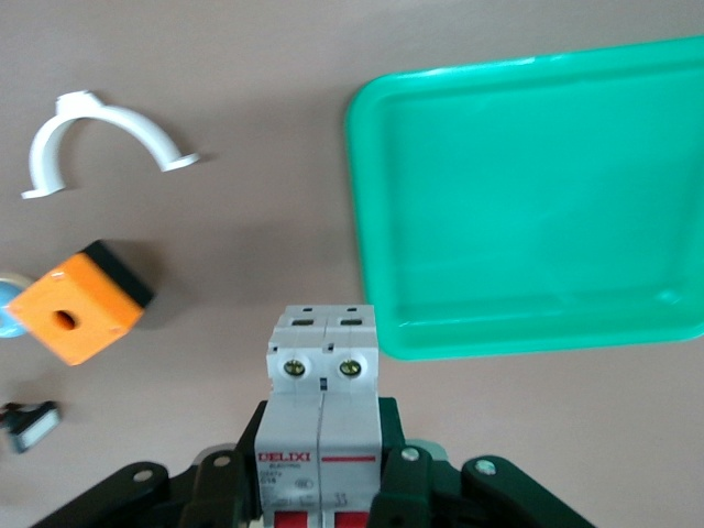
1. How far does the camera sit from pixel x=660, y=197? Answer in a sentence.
The distance from the camera to pixel x=660, y=197 is 367 millimetres.
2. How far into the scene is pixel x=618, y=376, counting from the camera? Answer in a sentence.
The distance from the camera to pixel x=618, y=376 is 460 millimetres.
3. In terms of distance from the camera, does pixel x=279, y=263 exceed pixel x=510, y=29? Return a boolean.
true
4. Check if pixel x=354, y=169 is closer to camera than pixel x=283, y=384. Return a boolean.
false
